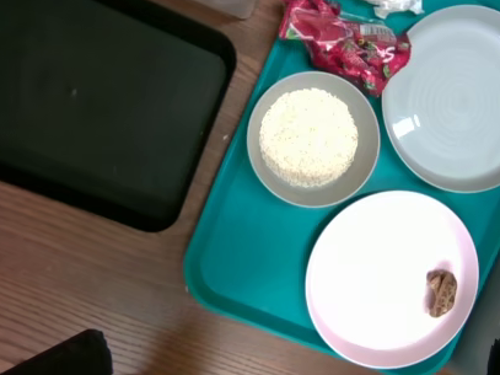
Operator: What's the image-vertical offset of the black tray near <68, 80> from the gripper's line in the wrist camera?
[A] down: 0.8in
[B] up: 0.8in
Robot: [B]
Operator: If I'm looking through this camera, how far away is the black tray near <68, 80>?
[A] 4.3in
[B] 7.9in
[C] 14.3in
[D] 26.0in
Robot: [C]
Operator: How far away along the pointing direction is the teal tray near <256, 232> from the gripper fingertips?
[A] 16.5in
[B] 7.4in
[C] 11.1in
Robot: [C]
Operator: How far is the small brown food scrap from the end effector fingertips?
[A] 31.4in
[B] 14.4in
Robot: [B]
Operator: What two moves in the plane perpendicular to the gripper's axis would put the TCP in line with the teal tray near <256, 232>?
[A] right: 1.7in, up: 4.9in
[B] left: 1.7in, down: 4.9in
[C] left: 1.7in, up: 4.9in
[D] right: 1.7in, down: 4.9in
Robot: [B]
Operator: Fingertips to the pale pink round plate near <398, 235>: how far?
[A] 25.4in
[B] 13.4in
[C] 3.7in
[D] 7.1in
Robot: [B]
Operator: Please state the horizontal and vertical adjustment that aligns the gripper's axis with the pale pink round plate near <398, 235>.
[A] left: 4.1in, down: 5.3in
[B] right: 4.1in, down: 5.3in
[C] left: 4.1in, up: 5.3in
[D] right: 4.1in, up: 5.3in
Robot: [B]
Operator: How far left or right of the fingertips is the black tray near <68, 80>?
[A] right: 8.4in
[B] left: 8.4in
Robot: [B]
